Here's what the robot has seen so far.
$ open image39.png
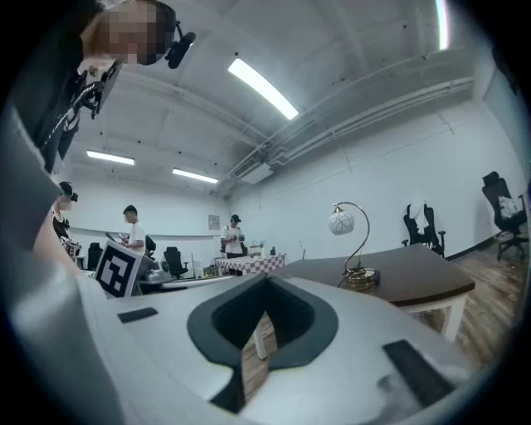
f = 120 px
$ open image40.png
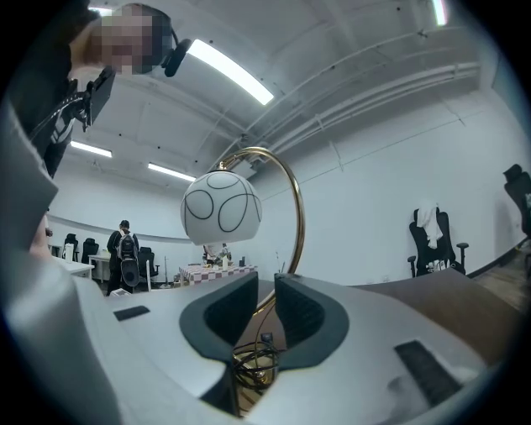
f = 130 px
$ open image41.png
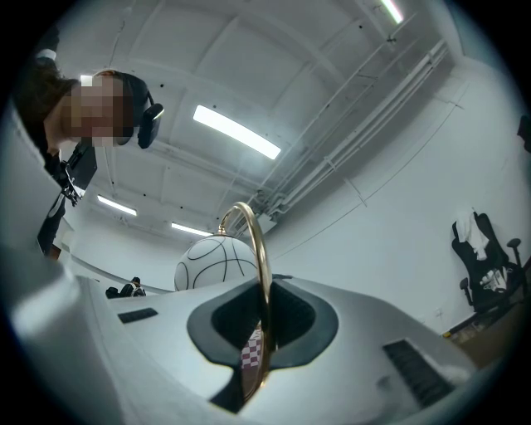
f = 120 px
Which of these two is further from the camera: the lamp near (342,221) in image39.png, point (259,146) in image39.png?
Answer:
point (259,146) in image39.png
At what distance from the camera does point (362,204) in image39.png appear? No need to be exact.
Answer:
2.0 meters
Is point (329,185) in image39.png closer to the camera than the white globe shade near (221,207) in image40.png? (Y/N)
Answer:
N
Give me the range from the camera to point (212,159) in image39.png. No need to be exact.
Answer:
3.3 meters
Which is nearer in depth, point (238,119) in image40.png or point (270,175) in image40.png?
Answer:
point (238,119) in image40.png
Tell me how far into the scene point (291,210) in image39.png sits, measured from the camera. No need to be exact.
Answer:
3.0 meters
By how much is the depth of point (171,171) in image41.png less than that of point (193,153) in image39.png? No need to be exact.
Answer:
0.6 meters
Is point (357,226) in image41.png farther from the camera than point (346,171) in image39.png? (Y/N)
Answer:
N
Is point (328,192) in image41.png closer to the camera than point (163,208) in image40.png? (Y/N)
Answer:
Y
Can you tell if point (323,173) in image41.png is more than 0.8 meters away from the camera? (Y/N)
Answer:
Y
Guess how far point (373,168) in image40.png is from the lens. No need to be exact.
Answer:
1.5 meters
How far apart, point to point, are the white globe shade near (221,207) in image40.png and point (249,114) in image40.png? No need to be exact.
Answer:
2.9 meters
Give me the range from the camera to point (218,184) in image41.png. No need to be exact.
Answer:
2.6 meters
